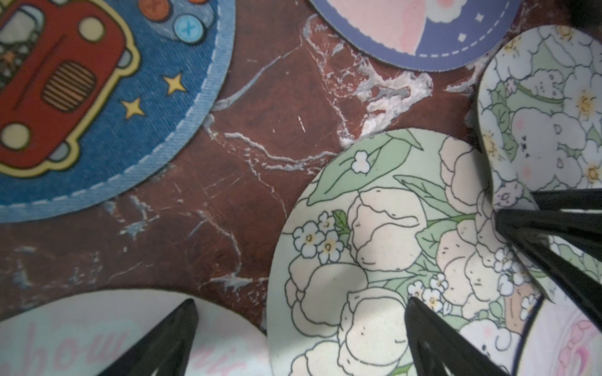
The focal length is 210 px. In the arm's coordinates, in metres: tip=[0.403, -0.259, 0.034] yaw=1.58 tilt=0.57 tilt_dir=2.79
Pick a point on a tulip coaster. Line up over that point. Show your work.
Tulip coaster: at (387, 235)
Going straight down, the gripper lands at: (294, 293)
Error right in the image ≈ 0.053 m
Error up in the image ≈ 0.027 m
Image right, in the arm's axes = (cos(yaw), sin(yaw)) = (cos(1.58), sin(1.58)) = (-0.009, 1.000)
Image up, in the arm's axes = (-sin(yaw), cos(yaw)) = (-1.000, -0.009)
Move = error right * image right + error up * image up = 0.053 * (-0.009, 1.000) + 0.027 * (-1.000, -0.009) = (-0.027, 0.053) m
Target = tip + move = (0.403, -0.259) + (-0.027, 0.053) = (0.376, -0.206) m
Length of the move = sqrt((-0.027)^2 + 0.053^2) = 0.059 m
Lined up before moving (within 0.02 m)? 0.059 >= 0.02, so no
